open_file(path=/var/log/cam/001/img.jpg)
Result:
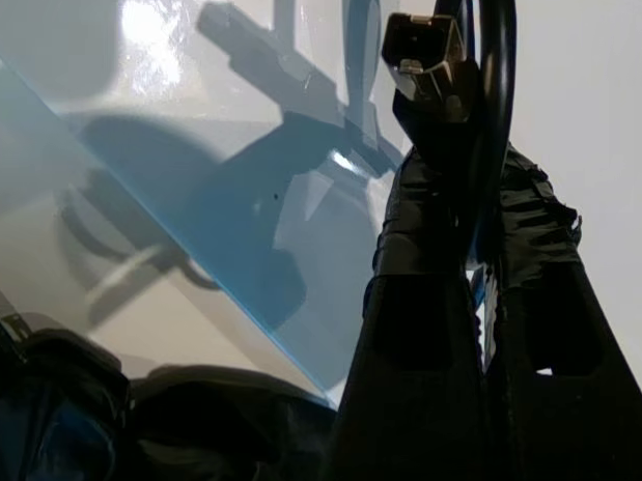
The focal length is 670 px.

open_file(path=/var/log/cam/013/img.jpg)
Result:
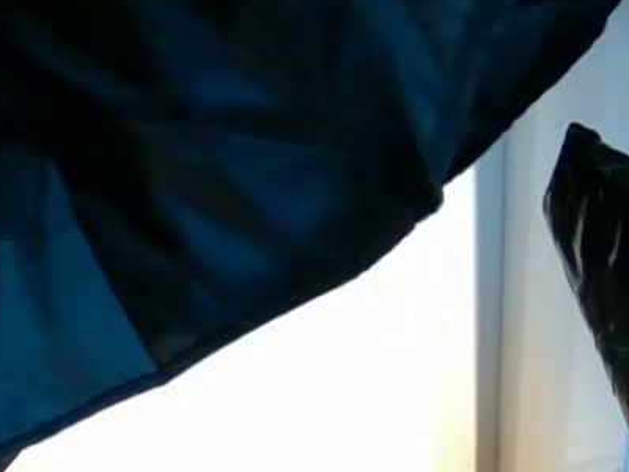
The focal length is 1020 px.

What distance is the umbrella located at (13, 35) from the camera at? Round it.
13 cm.
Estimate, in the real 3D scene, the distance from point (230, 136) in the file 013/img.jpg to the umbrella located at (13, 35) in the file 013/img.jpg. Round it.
3 cm.
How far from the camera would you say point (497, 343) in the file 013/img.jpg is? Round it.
30 cm.
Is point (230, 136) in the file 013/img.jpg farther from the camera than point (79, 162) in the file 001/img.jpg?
No.
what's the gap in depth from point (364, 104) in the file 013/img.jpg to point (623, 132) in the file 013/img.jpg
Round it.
9 cm.
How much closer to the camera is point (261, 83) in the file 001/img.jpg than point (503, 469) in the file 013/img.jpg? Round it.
7 cm.
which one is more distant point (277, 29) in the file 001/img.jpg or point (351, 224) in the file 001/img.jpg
Point (351, 224) in the file 001/img.jpg.
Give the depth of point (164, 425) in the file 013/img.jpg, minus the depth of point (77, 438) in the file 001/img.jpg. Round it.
4 cm.
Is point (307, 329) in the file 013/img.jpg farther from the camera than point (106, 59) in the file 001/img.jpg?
Yes.
